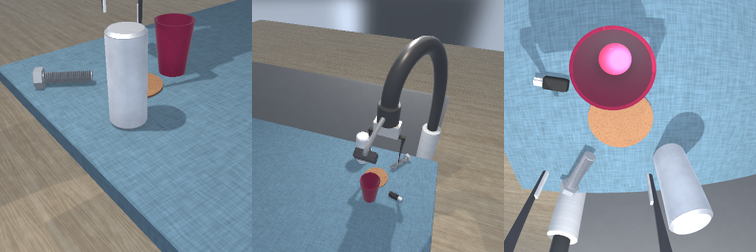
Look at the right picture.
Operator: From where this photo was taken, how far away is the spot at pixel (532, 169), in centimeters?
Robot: 28.5 cm
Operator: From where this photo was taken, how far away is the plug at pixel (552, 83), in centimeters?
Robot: 20.2 cm
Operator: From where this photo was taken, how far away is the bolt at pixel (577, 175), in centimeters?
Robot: 26.1 cm
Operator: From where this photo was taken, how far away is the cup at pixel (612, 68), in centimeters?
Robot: 20.8 cm
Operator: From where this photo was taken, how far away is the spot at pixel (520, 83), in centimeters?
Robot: 21.1 cm
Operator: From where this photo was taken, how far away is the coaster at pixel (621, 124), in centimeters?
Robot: 24.6 cm
